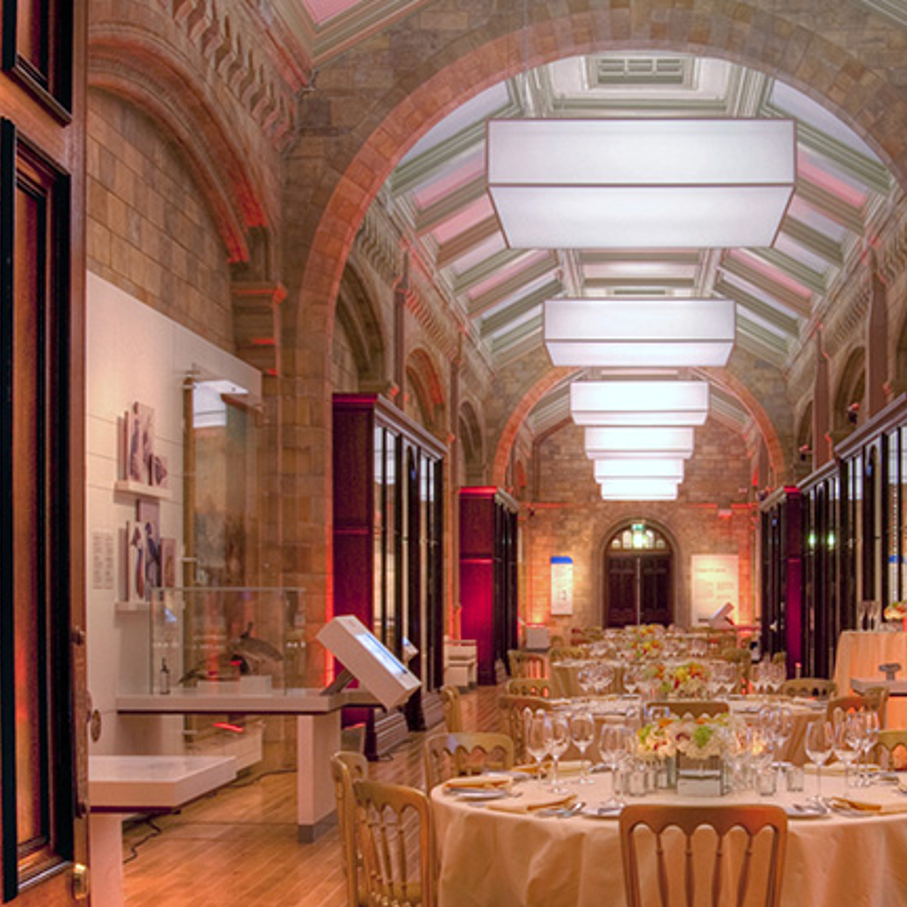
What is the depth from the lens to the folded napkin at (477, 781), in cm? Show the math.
Opposite edges: (444, 782), (513, 780)
Actual size parallel to the image plane ≈ 25.4 cm
Size in pixels = √((513 - 444)² + (782 - 780)²) = 69 px
Focal length ≈ 1470 px
Depth = focal length · actual size / size in pixels = 1470 · 25.4 / 69 = 541.1 cm
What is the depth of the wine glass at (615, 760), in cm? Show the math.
Opposite edges: (616, 723), (616, 807)
Actual size parallel to the image plane ≈ 30.5 cm
Size in pixels = 807 - 723 = 84 px
Depth = focal length · actual size / size in pixels = 1470 · 30.5 / 84 = 533.8 cm
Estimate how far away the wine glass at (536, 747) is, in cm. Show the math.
Opposite edges: (537, 710), (541, 776)
Actual size parallel to the image plane ≈ 24.1 cm
Size in pixels = √((541 - 537)² + (776 - 710)²) = 66 px
Depth = focal length · actual size / size in pixels = 1470 · 24.1 / 66 = 536.8 cm
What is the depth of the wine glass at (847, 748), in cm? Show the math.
Opposite edges: (841, 708), (846, 788)
Actual size parallel to the image plane ≈ 28.7 cm
Size in pixels = √((846 - 841)² + (788 - 708)²) = 80 px
Depth = focal length · actual size / size in pixels = 1470 · 28.7 / 80 = 527.4 cm
